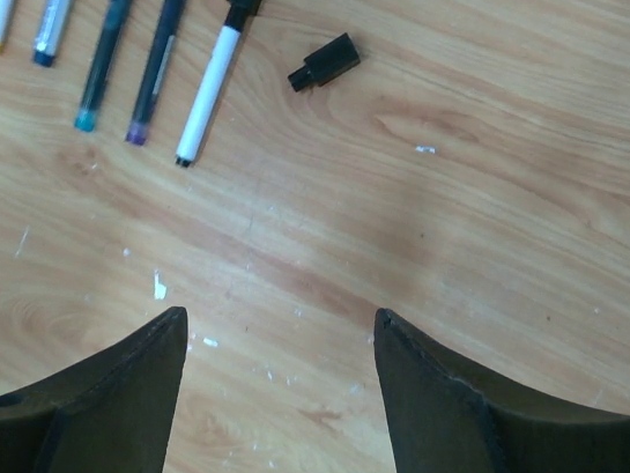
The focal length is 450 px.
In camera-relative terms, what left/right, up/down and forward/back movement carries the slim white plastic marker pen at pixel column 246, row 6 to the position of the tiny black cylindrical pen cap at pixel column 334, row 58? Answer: Right 0.041 metres, down 0.027 metres and back 0.006 metres.
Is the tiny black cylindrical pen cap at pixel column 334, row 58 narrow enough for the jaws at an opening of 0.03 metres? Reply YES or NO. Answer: YES.
